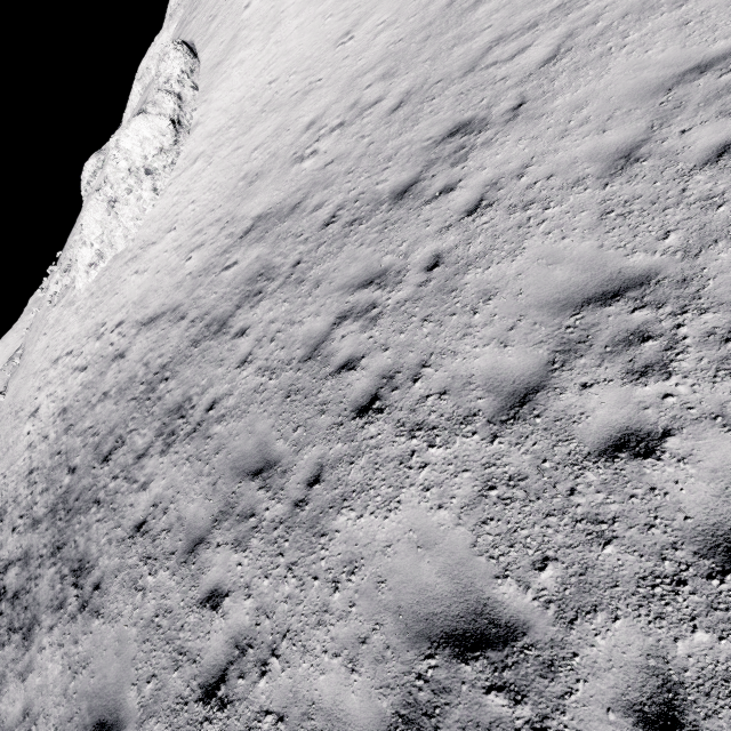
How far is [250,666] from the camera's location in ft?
14.8

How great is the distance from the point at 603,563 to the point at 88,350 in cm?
2145

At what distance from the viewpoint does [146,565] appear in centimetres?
683

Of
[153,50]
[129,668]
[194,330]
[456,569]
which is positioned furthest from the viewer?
[153,50]

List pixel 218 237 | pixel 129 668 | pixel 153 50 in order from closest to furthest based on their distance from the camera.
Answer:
1. pixel 129 668
2. pixel 218 237
3. pixel 153 50

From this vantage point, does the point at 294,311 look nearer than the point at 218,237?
Yes

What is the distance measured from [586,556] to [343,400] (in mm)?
3798

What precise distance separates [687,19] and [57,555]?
56.7 ft

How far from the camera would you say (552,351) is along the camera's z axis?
4488 millimetres

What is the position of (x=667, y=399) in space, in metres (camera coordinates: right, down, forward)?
(2.98, 0.33, 3.61)

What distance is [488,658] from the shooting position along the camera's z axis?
331 cm

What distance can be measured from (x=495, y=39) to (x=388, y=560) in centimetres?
1187

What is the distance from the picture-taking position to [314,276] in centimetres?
854

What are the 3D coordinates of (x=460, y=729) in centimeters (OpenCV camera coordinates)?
(82, 314, 316)

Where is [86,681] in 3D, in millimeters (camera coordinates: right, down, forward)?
(-4719, 5336, 6176)

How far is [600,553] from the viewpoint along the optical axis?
327cm

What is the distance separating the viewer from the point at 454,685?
10.9 ft

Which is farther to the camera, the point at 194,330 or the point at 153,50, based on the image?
the point at 153,50

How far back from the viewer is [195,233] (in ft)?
49.8

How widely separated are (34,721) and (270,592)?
5828 mm

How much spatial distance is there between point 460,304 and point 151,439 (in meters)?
8.39

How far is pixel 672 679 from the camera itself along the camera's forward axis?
2680 mm

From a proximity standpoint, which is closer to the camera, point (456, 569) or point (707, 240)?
point (456, 569)
